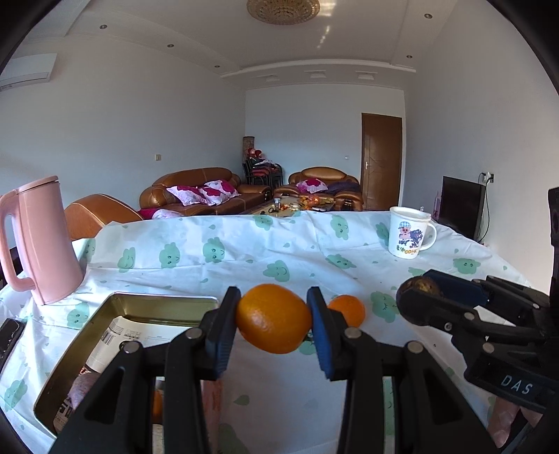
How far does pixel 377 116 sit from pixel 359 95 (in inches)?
22.46

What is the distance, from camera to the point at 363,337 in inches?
2.85

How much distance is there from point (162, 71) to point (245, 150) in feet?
8.726

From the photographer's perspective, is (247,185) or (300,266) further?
(247,185)

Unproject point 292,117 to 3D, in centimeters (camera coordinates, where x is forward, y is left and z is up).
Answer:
(408.6, -40.9, 263.1)

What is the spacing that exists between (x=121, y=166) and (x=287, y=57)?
317.8 cm

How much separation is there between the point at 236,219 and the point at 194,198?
6.960 ft

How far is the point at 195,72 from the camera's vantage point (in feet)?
8.769

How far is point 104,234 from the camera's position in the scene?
0.365 m

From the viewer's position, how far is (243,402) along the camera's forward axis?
0.142 m

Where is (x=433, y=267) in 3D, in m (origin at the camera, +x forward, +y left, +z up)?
(0.352, -0.333, -0.059)

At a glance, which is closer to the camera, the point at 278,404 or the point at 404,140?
the point at 278,404

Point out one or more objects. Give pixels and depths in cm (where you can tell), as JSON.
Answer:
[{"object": "pink kettle", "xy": [45, 241]}, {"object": "white cartoon mug", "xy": [409, 232], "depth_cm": 37.5}, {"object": "gold metal tin", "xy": [115, 307], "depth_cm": 20.6}, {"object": "tablecloth", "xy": [245, 251], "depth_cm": 42.1}]

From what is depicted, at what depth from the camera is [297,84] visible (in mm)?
3798

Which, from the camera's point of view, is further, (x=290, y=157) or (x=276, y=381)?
(x=290, y=157)

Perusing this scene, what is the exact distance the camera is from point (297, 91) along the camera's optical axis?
12.645 feet

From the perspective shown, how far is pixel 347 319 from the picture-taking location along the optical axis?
21.3cm

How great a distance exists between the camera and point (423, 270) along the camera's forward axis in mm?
346
